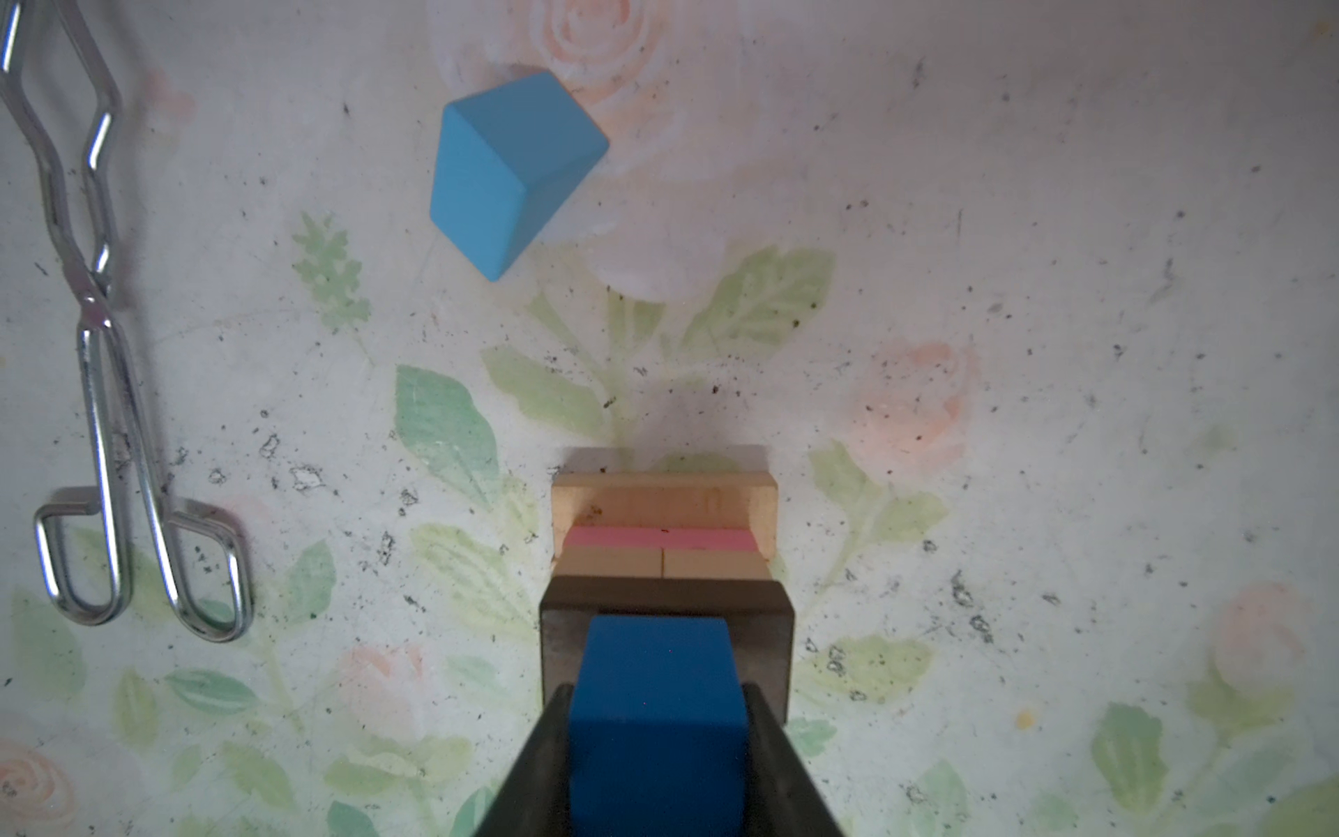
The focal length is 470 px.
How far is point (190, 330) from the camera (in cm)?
16.1
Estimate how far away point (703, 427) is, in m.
0.163
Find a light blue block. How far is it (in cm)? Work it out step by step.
Pixel: (523, 144)
Endpoints: (440, 229), (563, 88)
Apparent size = √((563 - 440)² + (229 - 88)²) = 187 px
Actual size ≈ 5.4 cm
Distance from the camera = focal length · actual size / apparent size = 470 · 5.4 / 187 = 13.6 cm
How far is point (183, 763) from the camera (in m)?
0.199
